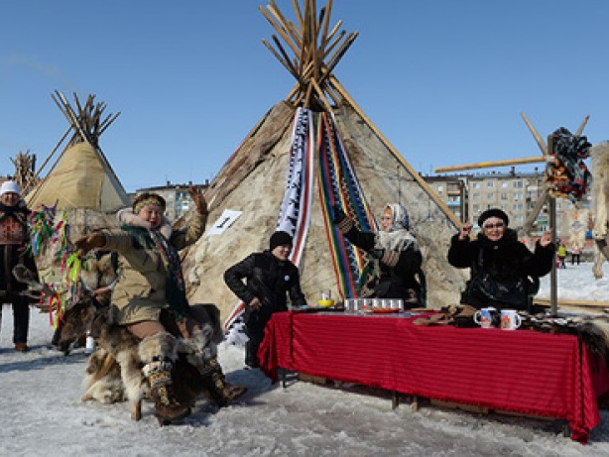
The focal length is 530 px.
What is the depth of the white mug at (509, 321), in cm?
312.9
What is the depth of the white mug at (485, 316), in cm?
324.2
